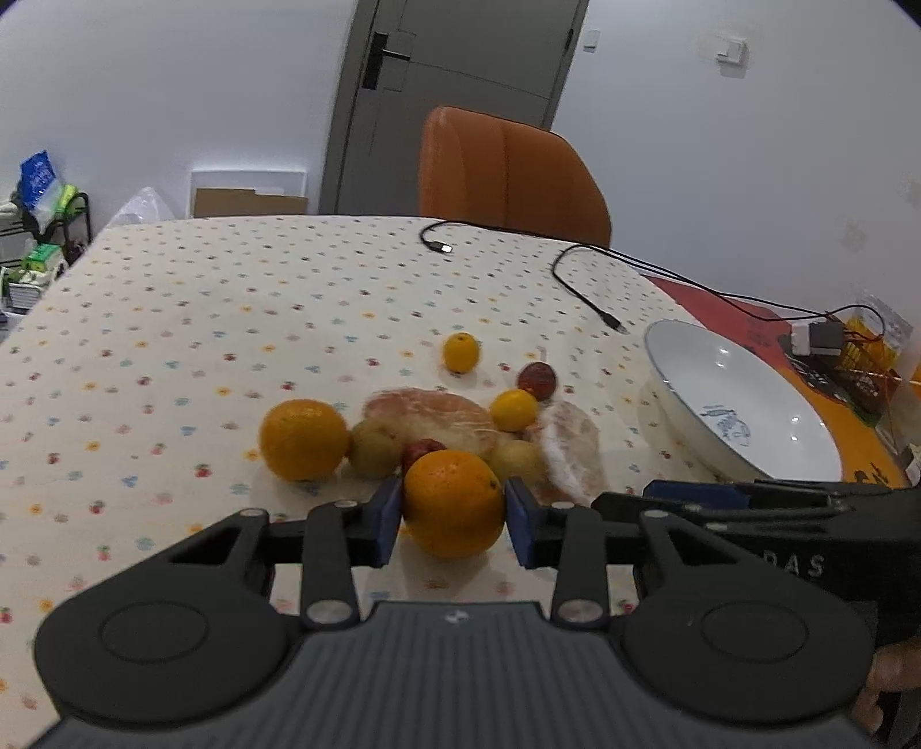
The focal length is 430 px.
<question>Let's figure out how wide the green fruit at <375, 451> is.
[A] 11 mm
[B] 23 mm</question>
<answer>B</answer>
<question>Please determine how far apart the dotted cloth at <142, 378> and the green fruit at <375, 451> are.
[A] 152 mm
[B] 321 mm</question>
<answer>A</answer>
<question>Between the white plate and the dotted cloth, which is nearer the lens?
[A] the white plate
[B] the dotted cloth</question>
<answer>B</answer>
